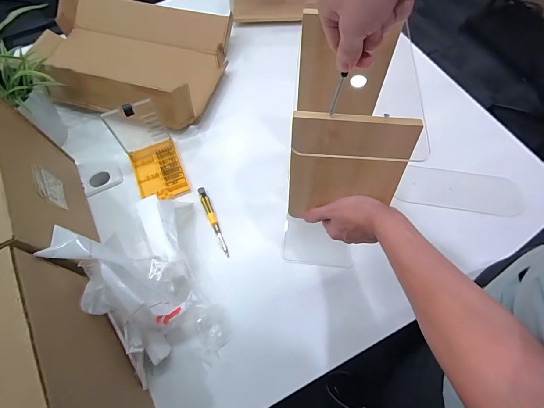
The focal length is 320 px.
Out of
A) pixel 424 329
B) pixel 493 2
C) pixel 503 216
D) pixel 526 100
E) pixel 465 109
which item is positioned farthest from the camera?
pixel 493 2

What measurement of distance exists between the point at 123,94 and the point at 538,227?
97.4 cm

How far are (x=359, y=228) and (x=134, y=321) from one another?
0.39m

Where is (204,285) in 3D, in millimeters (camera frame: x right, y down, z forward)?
(-139, 168, 661)

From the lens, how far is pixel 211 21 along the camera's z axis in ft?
3.06

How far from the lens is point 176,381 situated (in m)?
0.59

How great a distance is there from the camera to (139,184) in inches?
30.09

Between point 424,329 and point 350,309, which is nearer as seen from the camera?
point 424,329

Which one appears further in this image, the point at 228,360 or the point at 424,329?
the point at 228,360

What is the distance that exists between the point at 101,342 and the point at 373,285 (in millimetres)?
552

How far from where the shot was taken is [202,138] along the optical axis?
0.82 meters

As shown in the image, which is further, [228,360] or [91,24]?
[91,24]

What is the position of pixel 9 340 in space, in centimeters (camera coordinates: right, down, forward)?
(-40.4, 21.0, 49.5)

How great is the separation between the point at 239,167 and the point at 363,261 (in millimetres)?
360

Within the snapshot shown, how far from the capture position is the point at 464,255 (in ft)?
2.25

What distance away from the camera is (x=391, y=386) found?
66.9 cm

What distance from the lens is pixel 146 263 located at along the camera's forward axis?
0.58 meters

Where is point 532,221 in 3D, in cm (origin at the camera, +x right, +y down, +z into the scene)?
(56.5, 3.8, 69.7)

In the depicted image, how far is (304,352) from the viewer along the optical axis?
61.5 cm

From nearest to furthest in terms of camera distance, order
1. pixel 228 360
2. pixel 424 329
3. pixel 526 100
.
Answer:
pixel 424 329, pixel 228 360, pixel 526 100

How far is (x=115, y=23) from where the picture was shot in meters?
0.99

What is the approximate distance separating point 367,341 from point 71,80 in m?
0.89

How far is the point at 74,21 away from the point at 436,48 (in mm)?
1947
